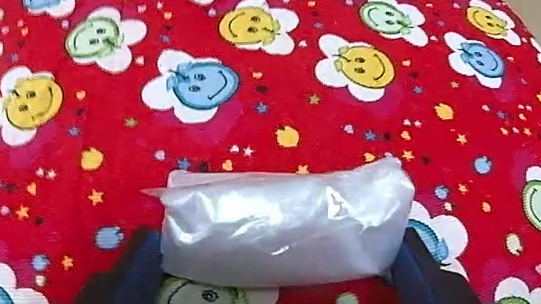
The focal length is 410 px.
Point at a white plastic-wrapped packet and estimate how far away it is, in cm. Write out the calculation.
Position in the image: (231, 228)
Endpoints: (162, 233), (407, 216)
Span in pixels = sqrt((407 - 162)^2 + (233 - 216)^2) = 246 px
True span: about 6.6 cm
Depth = focal length * true span / span in pixels = 410 * 6.6 / 246 = 11.0 cm
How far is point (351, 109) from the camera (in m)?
0.17
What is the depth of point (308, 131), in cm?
15.7
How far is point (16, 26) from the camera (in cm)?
16.8
